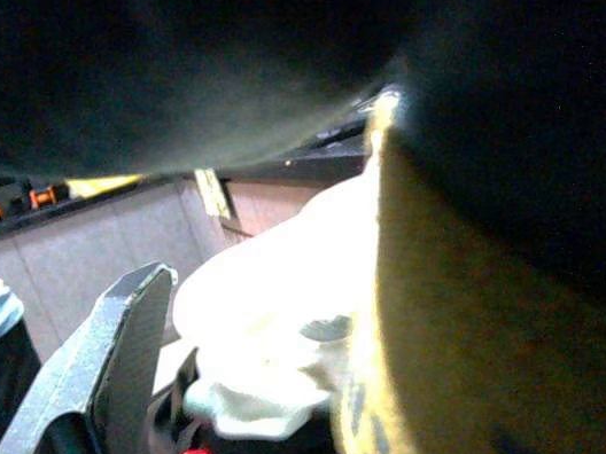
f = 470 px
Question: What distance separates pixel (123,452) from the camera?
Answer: 7.3 centimeters

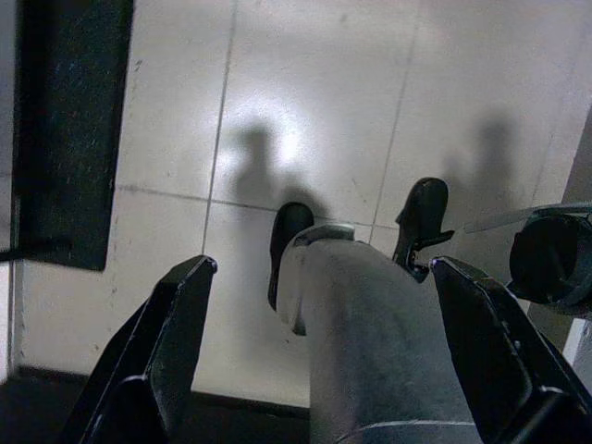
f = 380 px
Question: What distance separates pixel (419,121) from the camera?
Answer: 63.9 centimeters

